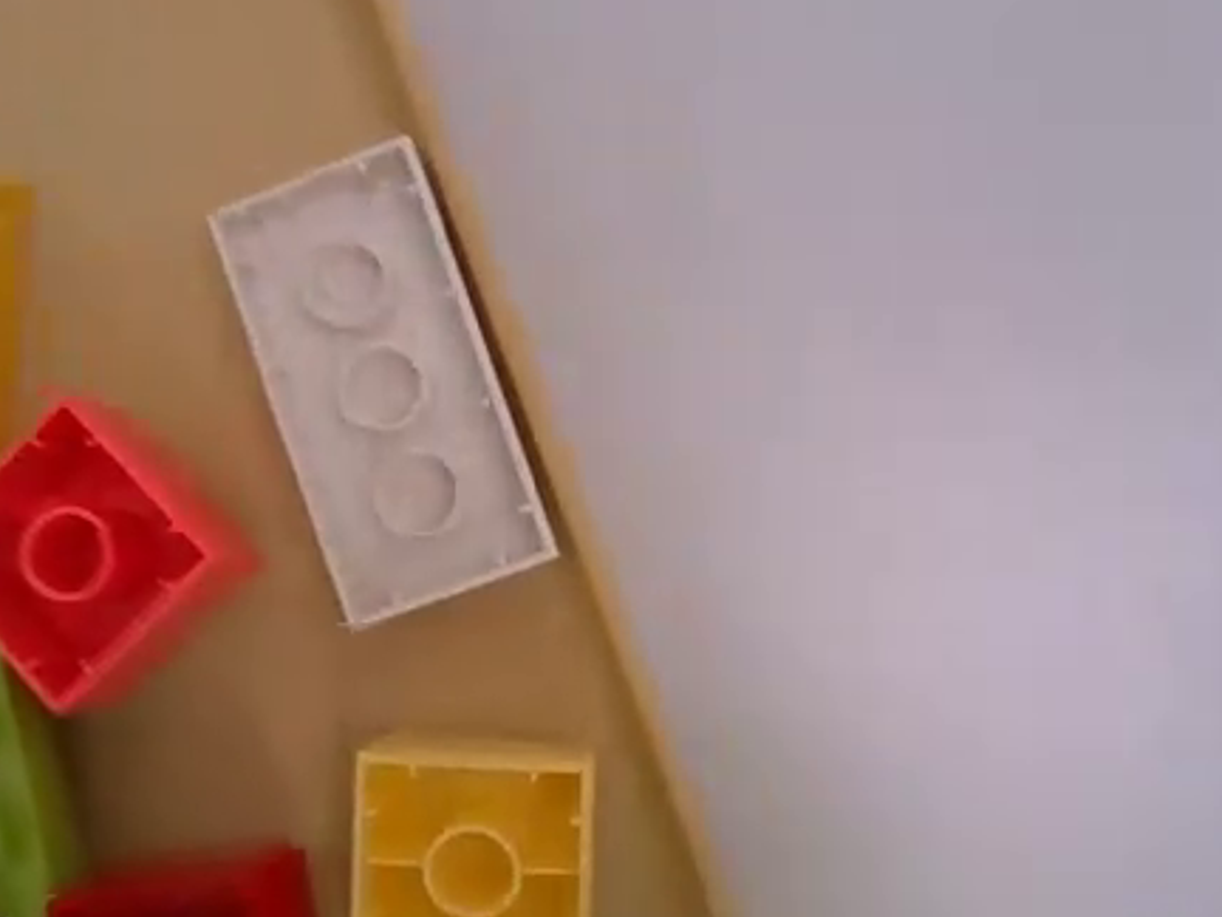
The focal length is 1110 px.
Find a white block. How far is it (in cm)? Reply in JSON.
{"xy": [343, 273], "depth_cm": 16.0}
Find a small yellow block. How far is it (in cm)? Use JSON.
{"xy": [468, 830], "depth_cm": 14.8}
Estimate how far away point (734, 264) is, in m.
0.17
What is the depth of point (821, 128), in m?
0.17
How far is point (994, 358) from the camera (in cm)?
16.6
